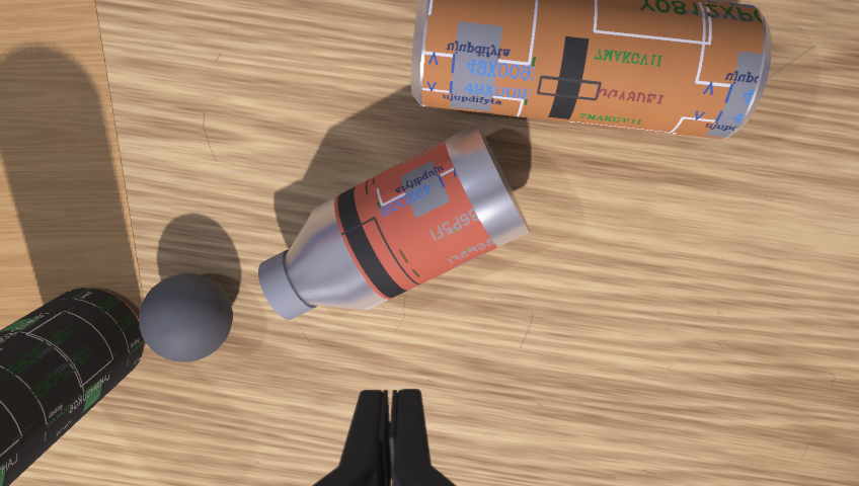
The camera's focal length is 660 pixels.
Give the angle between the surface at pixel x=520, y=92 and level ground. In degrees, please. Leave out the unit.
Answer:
36
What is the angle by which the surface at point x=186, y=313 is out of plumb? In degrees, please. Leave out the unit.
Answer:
54
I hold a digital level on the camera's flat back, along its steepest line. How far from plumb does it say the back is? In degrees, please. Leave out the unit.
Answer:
74
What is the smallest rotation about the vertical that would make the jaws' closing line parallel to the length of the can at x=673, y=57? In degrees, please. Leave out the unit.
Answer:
7
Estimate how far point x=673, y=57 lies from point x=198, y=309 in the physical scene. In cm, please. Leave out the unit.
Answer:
22.8
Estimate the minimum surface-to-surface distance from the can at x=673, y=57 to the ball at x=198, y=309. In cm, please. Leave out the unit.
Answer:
13.2
